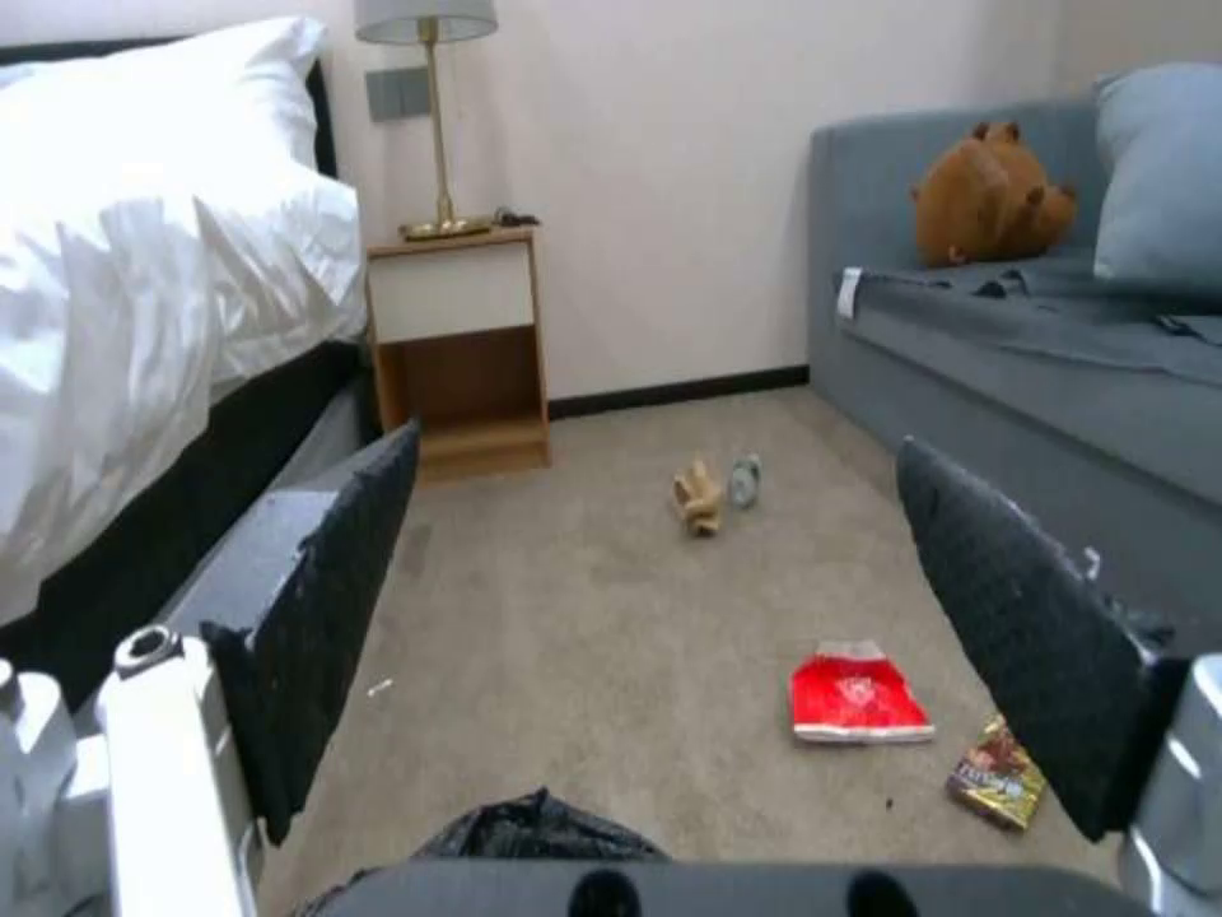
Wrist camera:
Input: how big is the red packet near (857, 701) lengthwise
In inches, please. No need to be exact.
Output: 6
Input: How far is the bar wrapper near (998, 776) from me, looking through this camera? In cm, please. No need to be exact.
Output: 69
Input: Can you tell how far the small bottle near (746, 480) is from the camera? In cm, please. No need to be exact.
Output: 130
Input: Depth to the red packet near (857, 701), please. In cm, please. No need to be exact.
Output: 77
